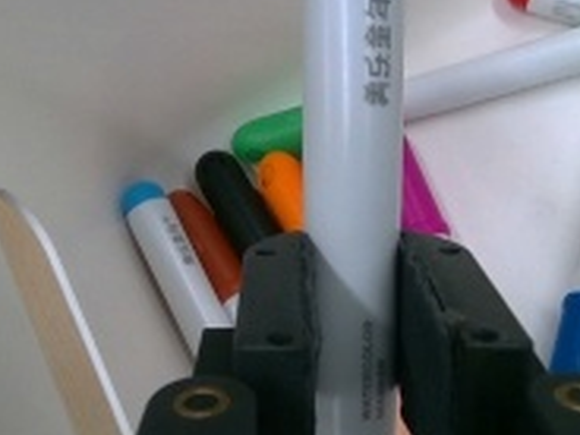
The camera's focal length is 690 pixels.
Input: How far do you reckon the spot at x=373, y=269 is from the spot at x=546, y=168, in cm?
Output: 15.0
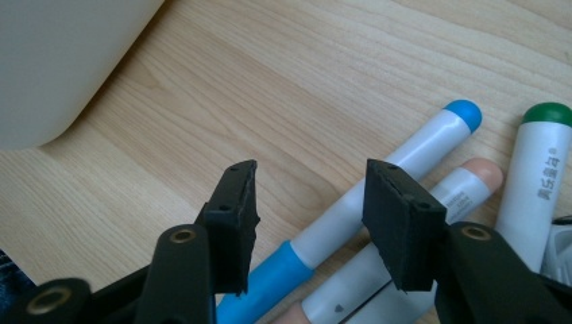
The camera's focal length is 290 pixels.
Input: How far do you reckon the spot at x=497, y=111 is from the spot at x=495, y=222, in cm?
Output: 4.5
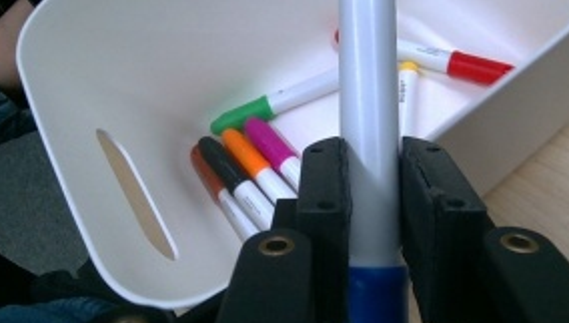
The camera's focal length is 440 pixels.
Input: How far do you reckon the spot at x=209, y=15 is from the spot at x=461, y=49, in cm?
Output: 17.1
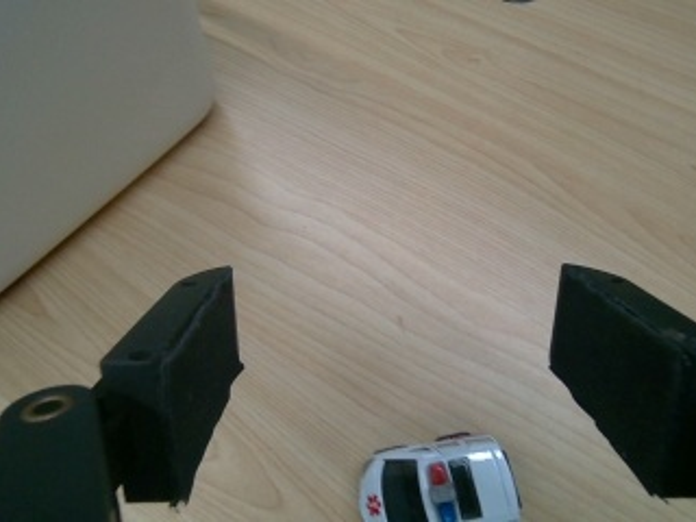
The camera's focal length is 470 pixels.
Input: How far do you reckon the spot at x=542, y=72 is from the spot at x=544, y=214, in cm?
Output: 11.9
